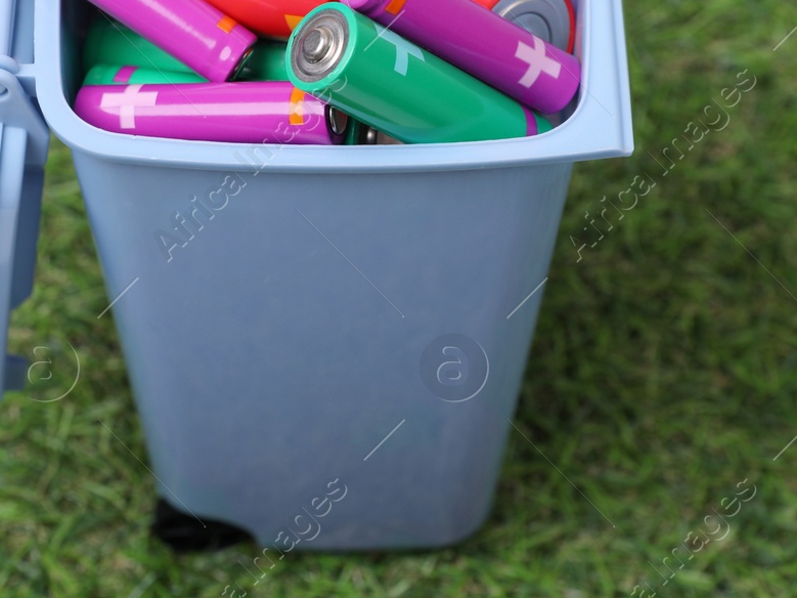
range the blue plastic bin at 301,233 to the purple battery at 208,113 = 2.8 cm
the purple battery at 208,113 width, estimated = 1.0 cm
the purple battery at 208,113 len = 4.4 cm
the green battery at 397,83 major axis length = 4.5 cm
